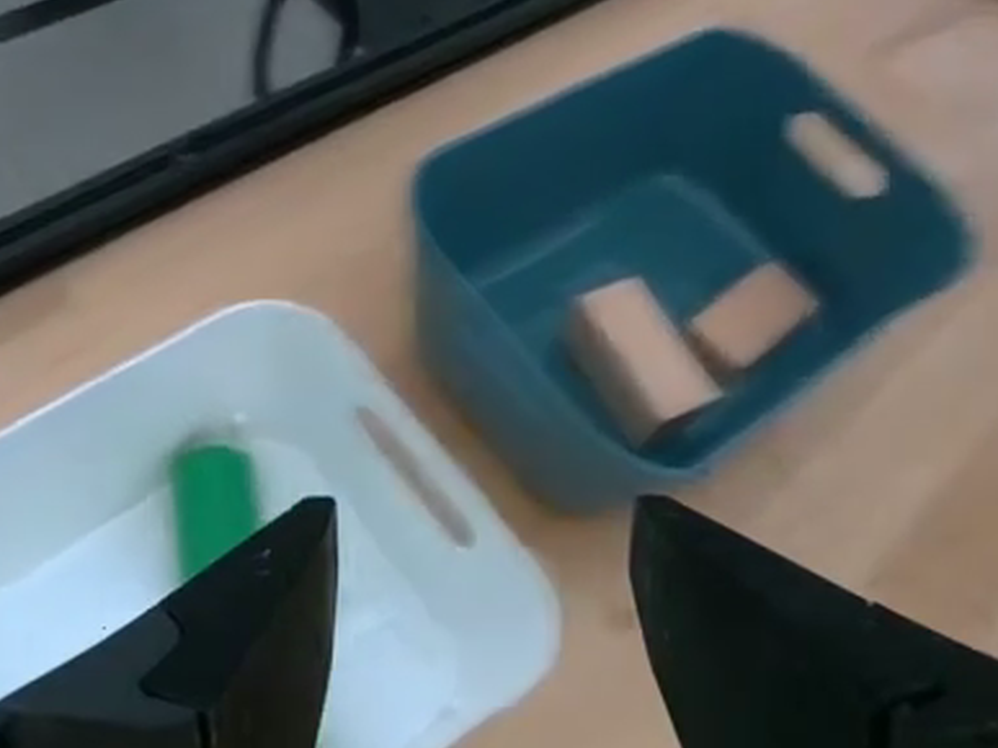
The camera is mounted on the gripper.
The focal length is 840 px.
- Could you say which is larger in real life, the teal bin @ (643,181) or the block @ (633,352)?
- The teal bin
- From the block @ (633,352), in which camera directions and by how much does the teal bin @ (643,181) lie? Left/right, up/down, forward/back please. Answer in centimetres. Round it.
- 3 centimeters right; 9 centimeters up; 7 centimeters forward
